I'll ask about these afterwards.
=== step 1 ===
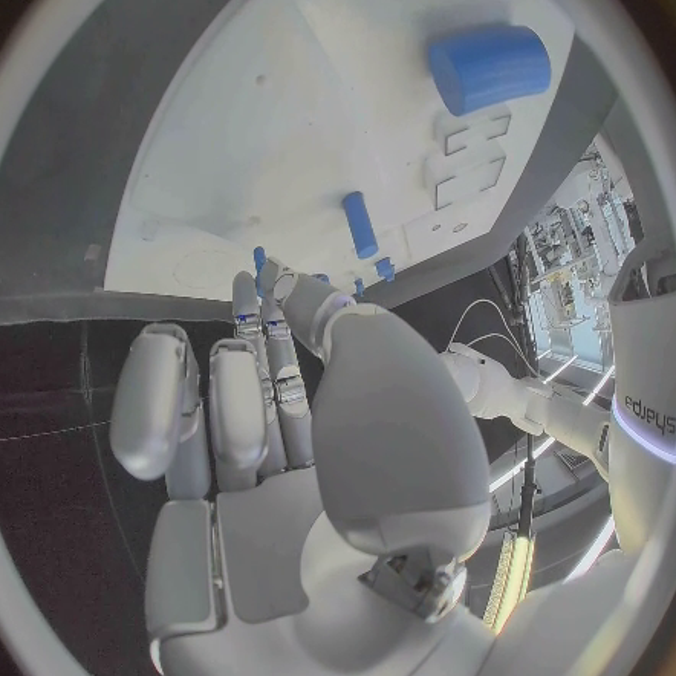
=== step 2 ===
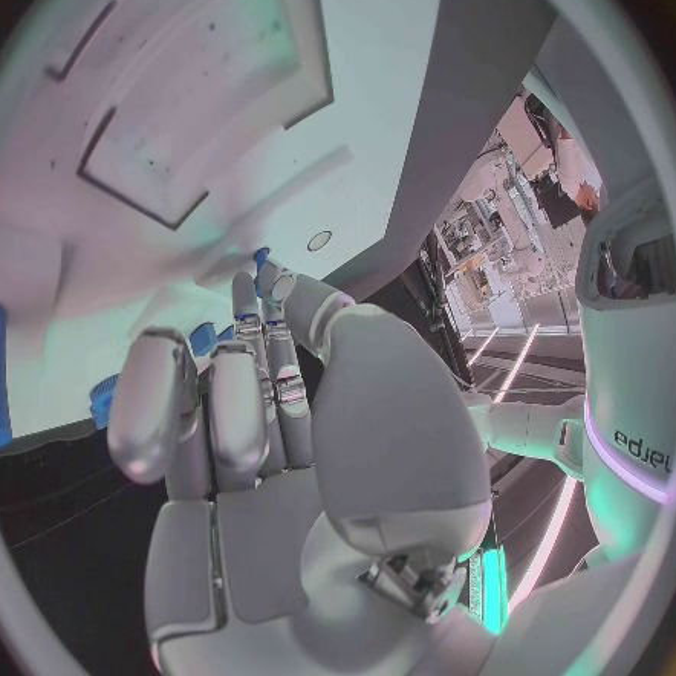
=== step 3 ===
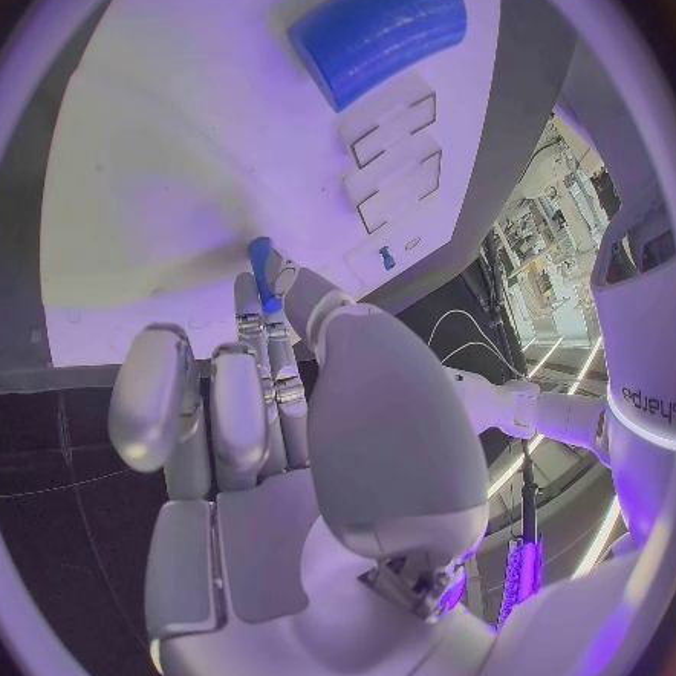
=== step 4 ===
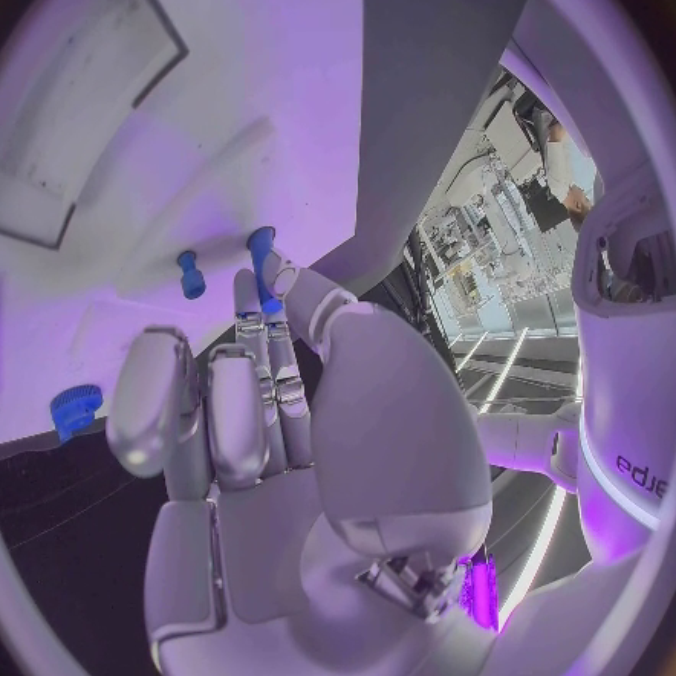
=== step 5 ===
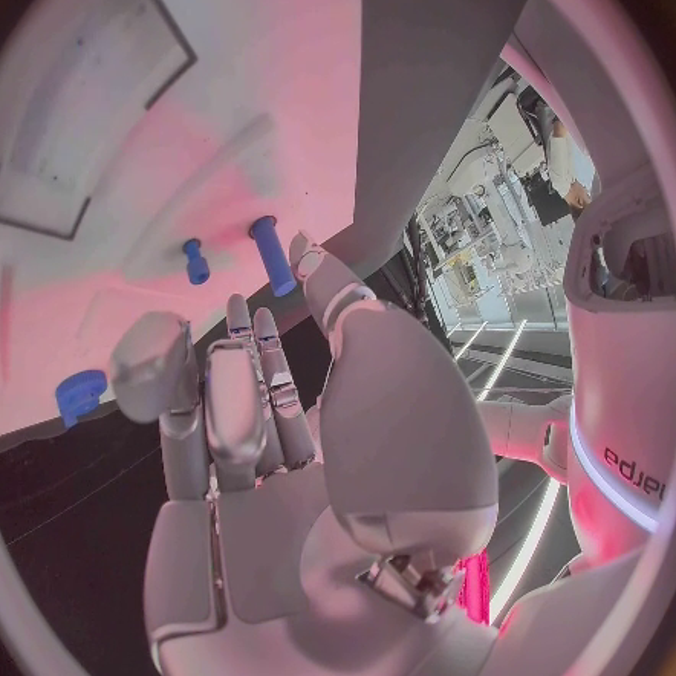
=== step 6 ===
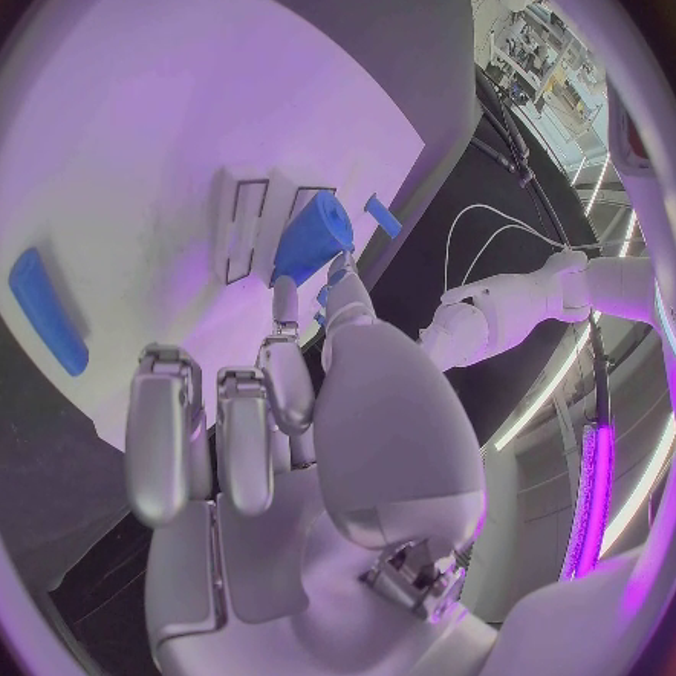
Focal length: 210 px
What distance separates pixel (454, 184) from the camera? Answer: Its depth is about 54.2 centimeters.
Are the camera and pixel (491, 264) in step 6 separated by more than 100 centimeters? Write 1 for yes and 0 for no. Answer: 0
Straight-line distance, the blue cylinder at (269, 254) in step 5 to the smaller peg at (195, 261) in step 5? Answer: 4.9 centimeters
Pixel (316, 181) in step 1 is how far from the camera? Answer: Somewhere near 13.2 centimeters.
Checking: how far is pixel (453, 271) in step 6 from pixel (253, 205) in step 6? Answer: 72.4 centimeters
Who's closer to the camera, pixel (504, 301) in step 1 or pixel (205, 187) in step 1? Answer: Should be pixel (205, 187) in step 1.
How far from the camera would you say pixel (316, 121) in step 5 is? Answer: The depth is 9.0 centimeters.
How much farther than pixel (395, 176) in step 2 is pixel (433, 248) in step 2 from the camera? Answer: It's 46.0 centimeters deeper.
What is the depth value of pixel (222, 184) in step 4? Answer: Pixel (222, 184) in step 4 sits about 8.0 centimeters away.
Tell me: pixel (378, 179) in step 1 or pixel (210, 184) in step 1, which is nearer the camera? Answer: The nearer one is pixel (210, 184) in step 1.
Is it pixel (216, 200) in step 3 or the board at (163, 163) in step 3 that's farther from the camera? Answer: Pixel (216, 200) in step 3 sits farther back.
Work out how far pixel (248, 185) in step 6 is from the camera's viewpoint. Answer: Its depth is about 8.2 centimeters.
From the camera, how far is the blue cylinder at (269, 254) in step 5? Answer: I'd estimate 13.0 centimeters.
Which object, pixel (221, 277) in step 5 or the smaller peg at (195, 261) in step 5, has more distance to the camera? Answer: pixel (221, 277) in step 5
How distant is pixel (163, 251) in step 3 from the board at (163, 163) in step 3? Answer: 5.1 centimeters
